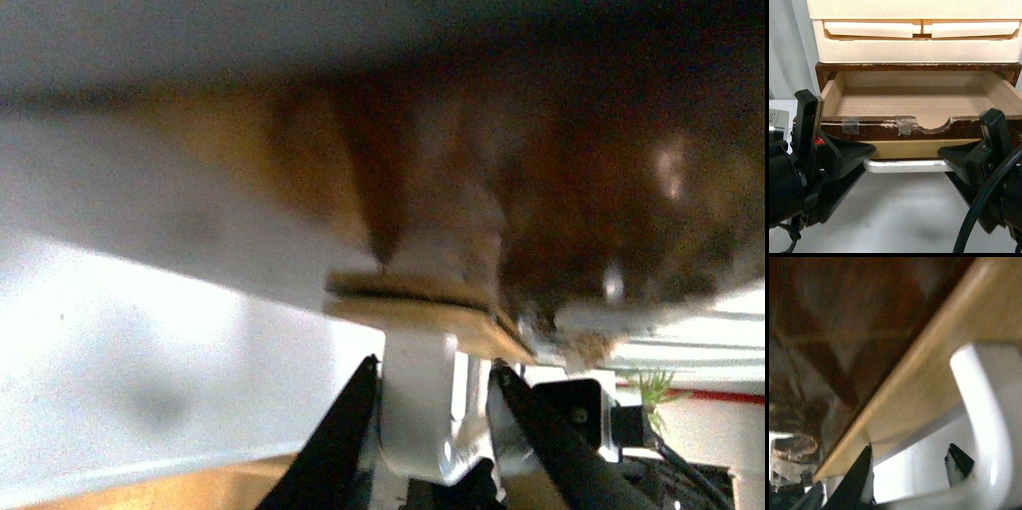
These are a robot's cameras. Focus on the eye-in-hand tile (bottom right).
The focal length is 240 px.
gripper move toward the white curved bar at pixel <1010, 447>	Right by 22 mm, up by 33 mm and back by 35 mm.
